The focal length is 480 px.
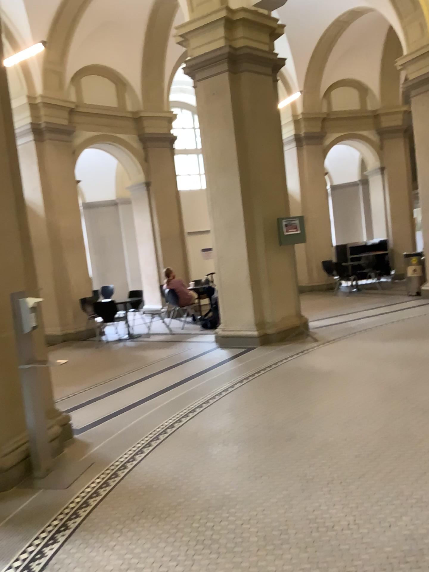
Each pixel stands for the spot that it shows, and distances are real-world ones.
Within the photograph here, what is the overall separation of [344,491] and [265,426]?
45.3 inches

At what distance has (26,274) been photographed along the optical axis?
154 inches

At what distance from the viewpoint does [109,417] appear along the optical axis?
4.49m

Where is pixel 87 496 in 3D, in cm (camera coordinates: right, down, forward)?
(-82, 136, 307)

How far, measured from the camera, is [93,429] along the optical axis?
4254 millimetres

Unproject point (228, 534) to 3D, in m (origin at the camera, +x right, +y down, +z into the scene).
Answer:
(0.07, 1.30, 2.48)

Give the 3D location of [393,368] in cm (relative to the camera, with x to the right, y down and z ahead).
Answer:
(186, 88, 499)

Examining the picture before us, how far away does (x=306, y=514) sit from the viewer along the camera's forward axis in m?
2.58

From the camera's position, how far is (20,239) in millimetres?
3824

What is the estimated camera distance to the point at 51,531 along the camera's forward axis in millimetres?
2699

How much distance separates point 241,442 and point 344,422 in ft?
2.76

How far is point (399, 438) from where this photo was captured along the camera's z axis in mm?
3369

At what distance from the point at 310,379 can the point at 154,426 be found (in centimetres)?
174

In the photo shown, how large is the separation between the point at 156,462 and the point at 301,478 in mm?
1069

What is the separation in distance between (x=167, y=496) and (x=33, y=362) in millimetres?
1504

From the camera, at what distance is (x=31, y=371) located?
11.3 ft

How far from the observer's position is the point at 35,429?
135 inches
